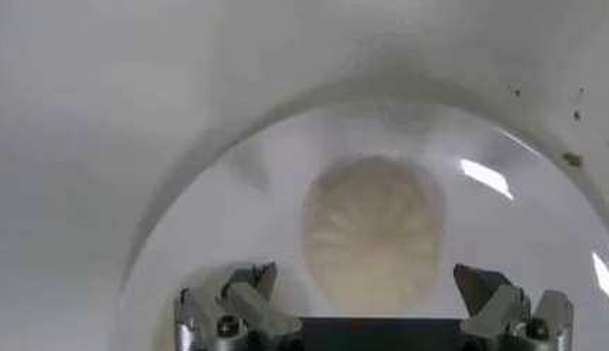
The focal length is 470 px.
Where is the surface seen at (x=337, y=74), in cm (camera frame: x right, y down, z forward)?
(2.1, -6.4, 29.9)

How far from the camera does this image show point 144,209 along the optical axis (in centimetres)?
29.4

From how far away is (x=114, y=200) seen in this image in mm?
294

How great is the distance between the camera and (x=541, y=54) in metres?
0.301

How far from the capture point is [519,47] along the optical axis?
30.1 cm

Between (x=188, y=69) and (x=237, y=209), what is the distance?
9.3 centimetres

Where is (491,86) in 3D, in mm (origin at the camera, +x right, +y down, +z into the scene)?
(123, -59, 300)

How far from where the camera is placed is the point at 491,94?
30.0 cm

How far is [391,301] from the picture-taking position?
290 millimetres

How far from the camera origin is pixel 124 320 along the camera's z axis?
0.886ft

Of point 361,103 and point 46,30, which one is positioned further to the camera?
point 46,30

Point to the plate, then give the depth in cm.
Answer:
(511, 243), 28.9 cm

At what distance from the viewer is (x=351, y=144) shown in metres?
0.280

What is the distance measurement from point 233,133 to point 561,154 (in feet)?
0.703

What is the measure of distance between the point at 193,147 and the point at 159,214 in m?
0.045

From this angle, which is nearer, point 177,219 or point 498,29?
point 177,219

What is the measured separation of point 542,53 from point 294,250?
208mm
